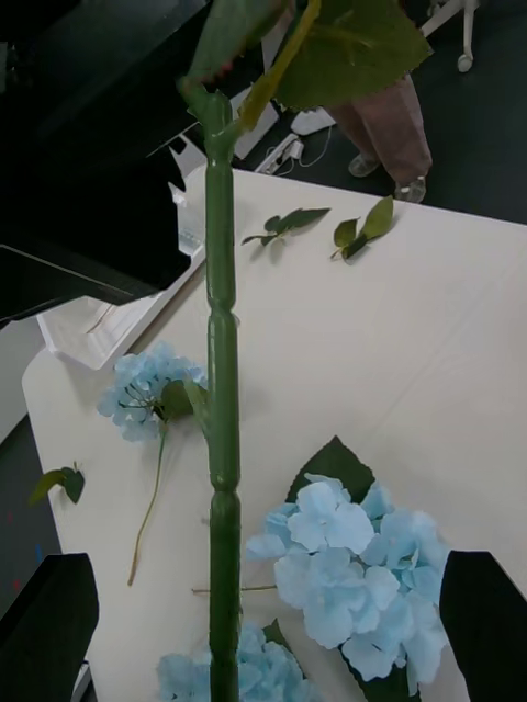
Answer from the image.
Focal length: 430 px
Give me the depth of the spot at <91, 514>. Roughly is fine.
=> ~659mm
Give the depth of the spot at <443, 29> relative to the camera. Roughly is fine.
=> ~2251mm
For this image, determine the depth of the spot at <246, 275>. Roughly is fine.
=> ~742mm
